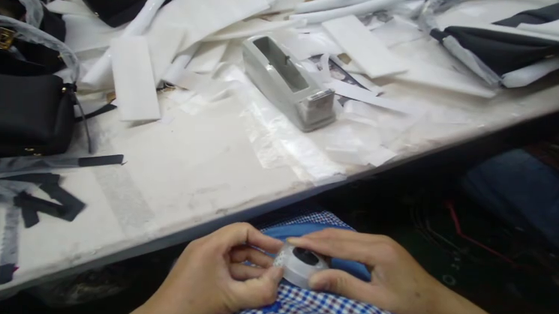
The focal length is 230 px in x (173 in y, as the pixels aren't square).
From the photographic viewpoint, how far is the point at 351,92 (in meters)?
0.405

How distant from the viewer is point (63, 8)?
0.484 metres

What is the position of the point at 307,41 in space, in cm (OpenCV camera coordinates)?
(5.6, -30.3, 42.7)

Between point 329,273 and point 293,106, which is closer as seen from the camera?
point 329,273

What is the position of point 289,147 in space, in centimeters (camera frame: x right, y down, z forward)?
(1.4, -2.3, 37.7)

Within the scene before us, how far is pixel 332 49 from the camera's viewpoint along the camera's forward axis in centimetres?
42.8

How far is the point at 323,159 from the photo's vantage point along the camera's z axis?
0.361 m

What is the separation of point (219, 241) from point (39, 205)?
1.156ft

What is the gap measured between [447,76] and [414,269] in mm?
405

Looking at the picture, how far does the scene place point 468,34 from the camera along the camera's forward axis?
38.5 cm

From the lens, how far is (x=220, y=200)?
1.169ft

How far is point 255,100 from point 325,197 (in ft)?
2.382

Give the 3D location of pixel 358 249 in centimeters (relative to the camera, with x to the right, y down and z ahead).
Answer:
(7.0, 10.8, 23.7)

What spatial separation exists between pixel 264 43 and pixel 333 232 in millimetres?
377

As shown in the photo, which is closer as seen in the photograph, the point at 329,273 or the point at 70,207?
the point at 329,273

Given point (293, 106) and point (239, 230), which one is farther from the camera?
point (293, 106)

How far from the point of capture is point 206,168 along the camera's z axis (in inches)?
14.86

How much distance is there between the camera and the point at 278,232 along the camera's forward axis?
0.412 meters

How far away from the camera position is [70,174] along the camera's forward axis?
38.4 cm

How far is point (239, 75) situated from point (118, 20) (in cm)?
33.7

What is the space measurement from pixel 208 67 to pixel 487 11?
59.4 centimetres
